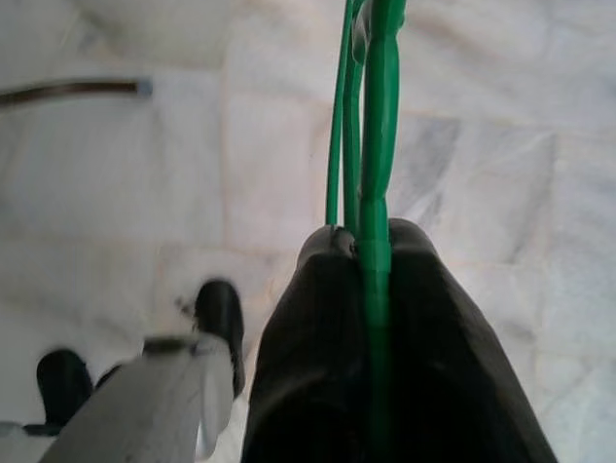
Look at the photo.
Q1. Tell me the distance from the viewpoint to the spot at pixel (x=210, y=212). Report lengths in millimeters. Answer in JSON.
A1. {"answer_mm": 639}

Q2. Distance of the spot at pixel (x=236, y=221) from the lens? Report lengths in millimeters. Answer in JSON.
A2. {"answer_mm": 643}

Q3. Between the spot at pixel (x=471, y=149) and the spot at pixel (x=427, y=31), how far is it? Report lengths in millimeters. Answer in JSON.
A3. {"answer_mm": 215}

